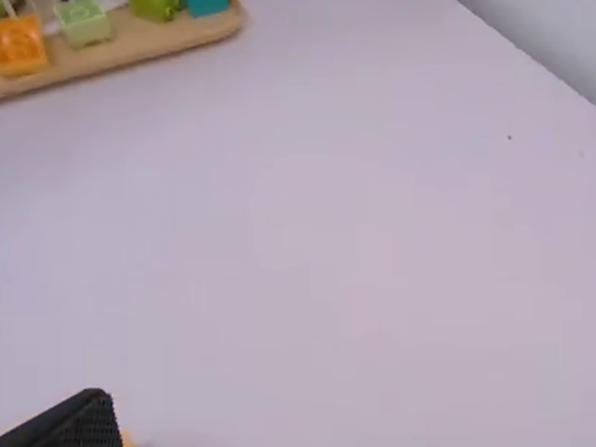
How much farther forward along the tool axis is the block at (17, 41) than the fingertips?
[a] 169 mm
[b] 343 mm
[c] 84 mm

b

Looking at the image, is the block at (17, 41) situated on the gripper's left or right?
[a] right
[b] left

b

